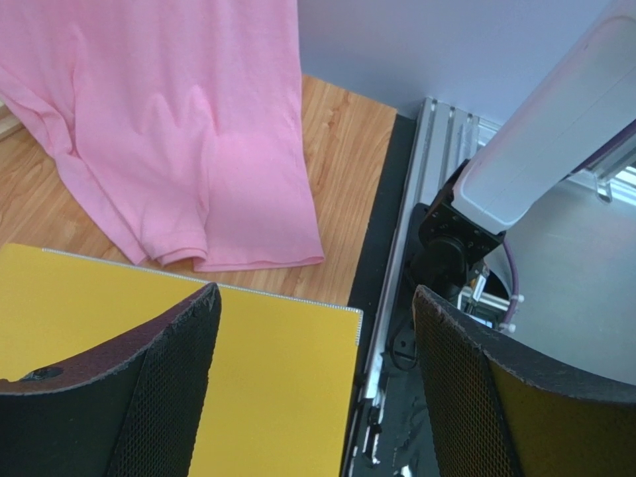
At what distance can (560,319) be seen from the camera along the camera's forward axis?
1.677 ft

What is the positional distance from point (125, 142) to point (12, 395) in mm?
475

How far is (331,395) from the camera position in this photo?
28.7 cm

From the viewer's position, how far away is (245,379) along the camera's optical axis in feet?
0.951

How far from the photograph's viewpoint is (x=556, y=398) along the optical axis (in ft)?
0.202

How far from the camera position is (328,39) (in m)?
0.627

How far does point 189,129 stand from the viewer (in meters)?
0.499

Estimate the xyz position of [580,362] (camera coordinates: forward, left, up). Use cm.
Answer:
(48.7, -30.0, -14.2)

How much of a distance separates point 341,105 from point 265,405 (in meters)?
0.455

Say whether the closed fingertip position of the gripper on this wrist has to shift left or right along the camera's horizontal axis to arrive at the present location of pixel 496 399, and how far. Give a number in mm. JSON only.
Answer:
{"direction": "right", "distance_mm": 35}

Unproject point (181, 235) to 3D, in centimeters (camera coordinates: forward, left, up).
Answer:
(44.6, 14.2, 0.3)

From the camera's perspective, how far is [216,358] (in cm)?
29.6

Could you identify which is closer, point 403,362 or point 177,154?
point 403,362

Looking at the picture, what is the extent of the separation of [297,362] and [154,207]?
9.83 inches

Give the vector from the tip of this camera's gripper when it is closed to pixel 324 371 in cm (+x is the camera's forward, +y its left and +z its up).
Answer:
(14.6, -0.5, -7.2)

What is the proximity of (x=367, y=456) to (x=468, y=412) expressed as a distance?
0.334m

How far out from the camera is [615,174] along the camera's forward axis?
0.653 metres

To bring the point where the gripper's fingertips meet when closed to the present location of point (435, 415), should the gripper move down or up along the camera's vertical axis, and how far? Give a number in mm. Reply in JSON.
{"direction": "down", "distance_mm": 30}

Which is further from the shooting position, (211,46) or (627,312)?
(627,312)

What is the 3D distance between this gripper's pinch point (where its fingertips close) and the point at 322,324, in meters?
0.169

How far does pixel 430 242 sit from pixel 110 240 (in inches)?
12.46

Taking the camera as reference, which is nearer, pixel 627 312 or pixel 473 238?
pixel 473 238

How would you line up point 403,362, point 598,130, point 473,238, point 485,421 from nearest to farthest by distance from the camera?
point 485,421, point 598,130, point 473,238, point 403,362

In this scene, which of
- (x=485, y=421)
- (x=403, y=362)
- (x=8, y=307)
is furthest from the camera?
(x=403, y=362)

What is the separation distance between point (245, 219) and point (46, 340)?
230mm

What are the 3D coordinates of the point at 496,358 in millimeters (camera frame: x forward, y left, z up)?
(86, -36, -24)

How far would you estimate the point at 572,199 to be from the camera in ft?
2.052
